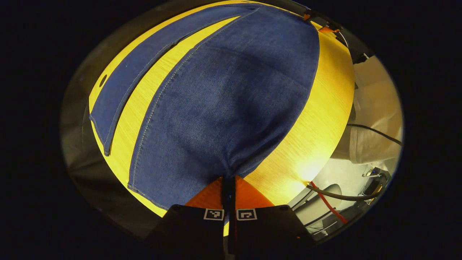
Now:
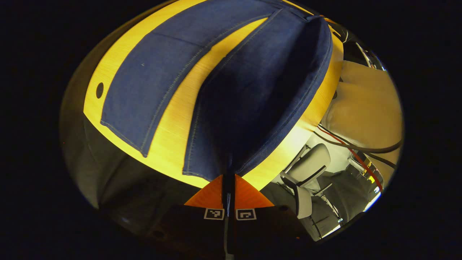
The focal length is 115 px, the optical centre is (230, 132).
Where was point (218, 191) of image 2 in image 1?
on the gripper
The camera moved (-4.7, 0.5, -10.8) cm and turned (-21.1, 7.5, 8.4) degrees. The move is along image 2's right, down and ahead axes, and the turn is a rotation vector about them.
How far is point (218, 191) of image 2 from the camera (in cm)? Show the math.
Match in image 1: it moves with the camera, so can't triangulate
Depth by eye ≈ 9.5 cm
